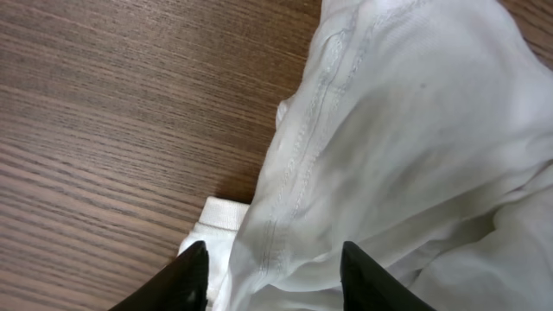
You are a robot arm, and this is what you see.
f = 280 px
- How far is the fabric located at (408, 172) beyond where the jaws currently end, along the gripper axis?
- Roughly 5.0 cm.
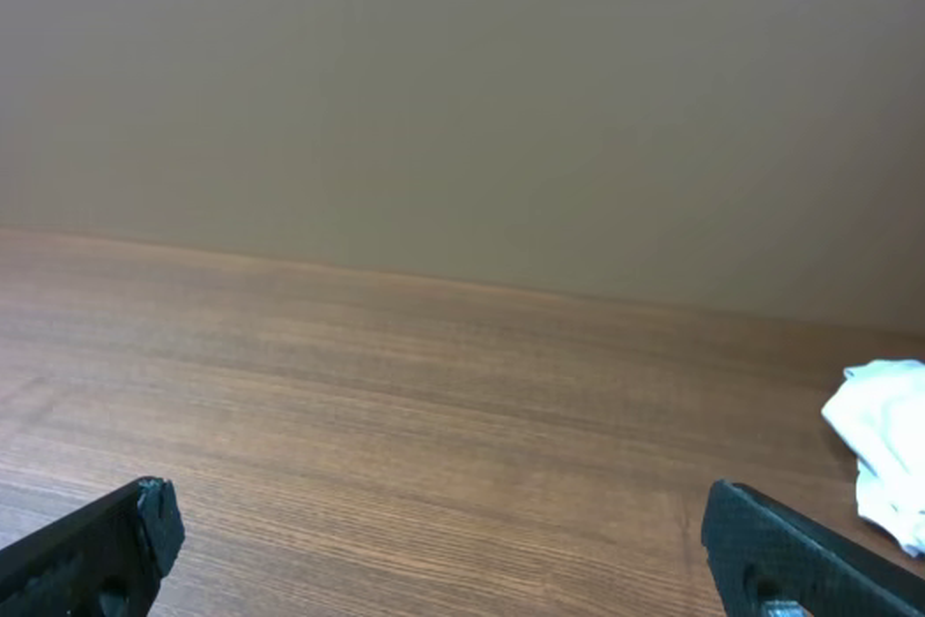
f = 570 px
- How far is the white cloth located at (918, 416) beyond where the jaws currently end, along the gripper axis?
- Roughly 23.4 cm.
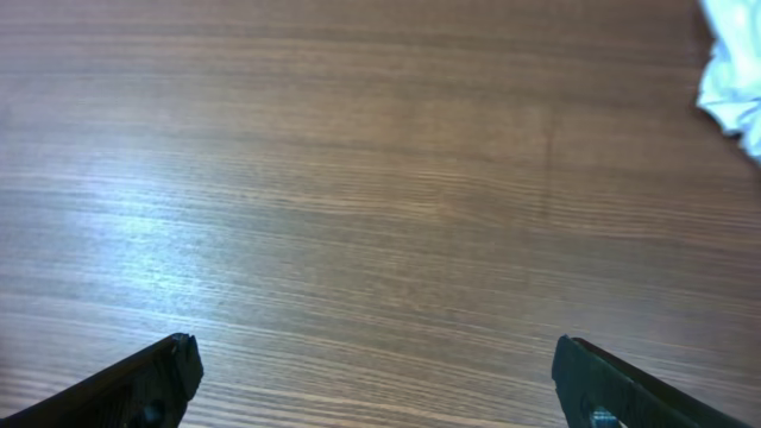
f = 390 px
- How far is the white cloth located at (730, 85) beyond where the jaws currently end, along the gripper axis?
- Roughly 21.9 cm.
